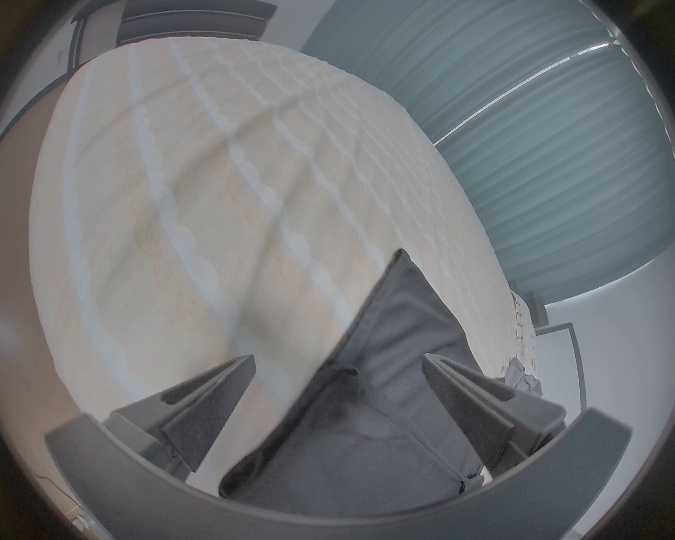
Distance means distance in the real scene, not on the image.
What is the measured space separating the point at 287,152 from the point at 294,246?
4.48 inches

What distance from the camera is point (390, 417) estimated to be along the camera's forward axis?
12.9cm

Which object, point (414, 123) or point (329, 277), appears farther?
point (414, 123)

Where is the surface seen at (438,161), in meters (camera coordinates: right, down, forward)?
(0.490, -0.516, 0.722)

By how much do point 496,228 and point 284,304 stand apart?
5.546ft

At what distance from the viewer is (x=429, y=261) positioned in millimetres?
277

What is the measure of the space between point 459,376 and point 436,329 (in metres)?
0.175

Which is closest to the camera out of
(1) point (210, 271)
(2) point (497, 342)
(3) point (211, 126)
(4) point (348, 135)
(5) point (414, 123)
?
(1) point (210, 271)

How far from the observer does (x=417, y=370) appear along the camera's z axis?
17.7 centimetres

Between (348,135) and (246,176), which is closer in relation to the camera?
(246,176)

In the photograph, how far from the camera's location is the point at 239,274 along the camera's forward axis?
116mm

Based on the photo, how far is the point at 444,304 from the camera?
0.247 metres

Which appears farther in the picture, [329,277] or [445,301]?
[445,301]

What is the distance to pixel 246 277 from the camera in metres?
0.118

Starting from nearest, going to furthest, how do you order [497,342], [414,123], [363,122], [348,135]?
[348,135], [363,122], [497,342], [414,123]

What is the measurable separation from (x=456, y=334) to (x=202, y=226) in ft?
1.077

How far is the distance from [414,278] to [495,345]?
497mm

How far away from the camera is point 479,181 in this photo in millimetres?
1050

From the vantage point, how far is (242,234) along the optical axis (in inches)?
4.90

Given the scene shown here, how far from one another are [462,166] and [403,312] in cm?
146.8

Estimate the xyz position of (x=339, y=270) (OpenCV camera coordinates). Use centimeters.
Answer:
(0.3, 0.1, 16.6)

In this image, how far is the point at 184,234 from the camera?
0.101m

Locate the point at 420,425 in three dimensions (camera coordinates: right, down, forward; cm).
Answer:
(9.5, 17.4, 15.4)
